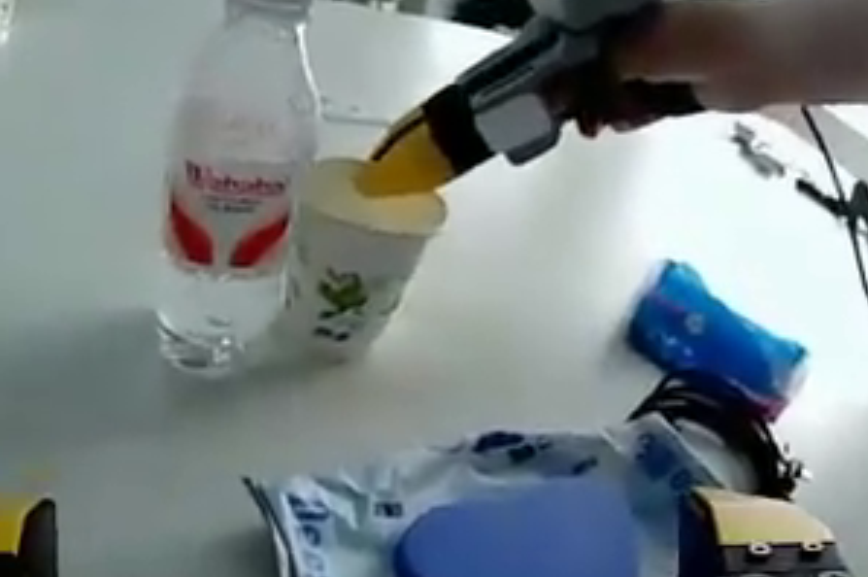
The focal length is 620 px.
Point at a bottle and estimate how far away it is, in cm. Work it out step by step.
Position in the image: (246, 123)
Edges: (171, 157), (297, 178)
Size in the image = √((297 - 171)² + (178 - 157)²) = 128 px
Actual size ≈ 4.6 cm
Depth = focal length · actual size / size in the image = 620 · 4.6 / 128 = 22.3 cm
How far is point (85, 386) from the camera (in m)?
0.25
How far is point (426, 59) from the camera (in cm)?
86.2
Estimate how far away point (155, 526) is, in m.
0.20
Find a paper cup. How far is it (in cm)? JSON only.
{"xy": [356, 246], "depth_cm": 25.9}
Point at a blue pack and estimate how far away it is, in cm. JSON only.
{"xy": [685, 327], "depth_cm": 37.5}
